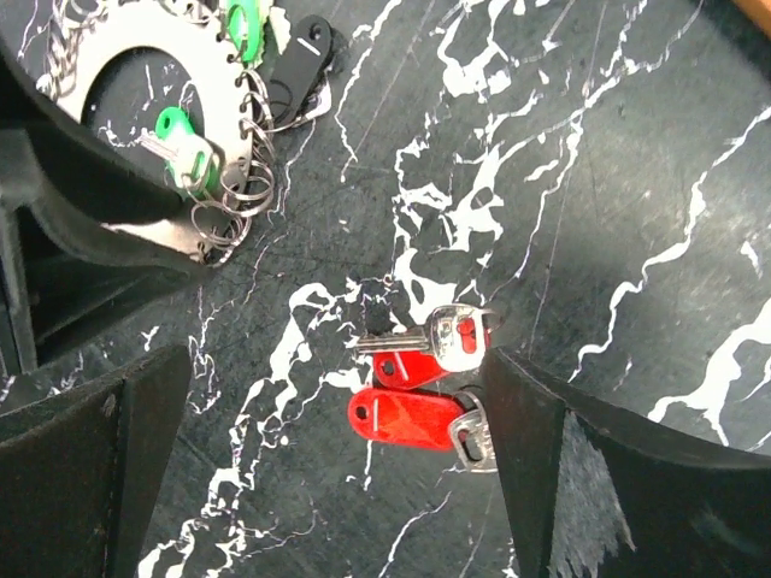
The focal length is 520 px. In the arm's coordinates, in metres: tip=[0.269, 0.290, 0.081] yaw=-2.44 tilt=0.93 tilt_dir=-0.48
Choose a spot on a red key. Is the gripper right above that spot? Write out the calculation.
Red key: pixel (402, 418)
Going straight down, the gripper lands at: (410, 332)
Offset right in the picture ≈ -0.003 m
Offset up in the picture ≈ -0.034 m
Picture right, in the arm's axes = (cos(yaw), sin(yaw)) = (cos(-2.44), sin(-2.44)) = (-0.764, -0.645)
Picture up, in the arm's axes = (-sin(yaw), cos(yaw)) = (0.645, -0.764)
Move = offset right × picture right + offset up × picture up = -0.003 × (-0.764, -0.645) + (-0.034) × (0.645, -0.764) = (-0.020, 0.028) m
Target = tip + move = (0.269, 0.290) + (-0.020, 0.028) = (0.249, 0.318) m
Length of the move = √((-0.020)² + 0.028²) = 0.034 m
Lined up (within 0.02 m)? 0.034 ≥ 0.02, so no
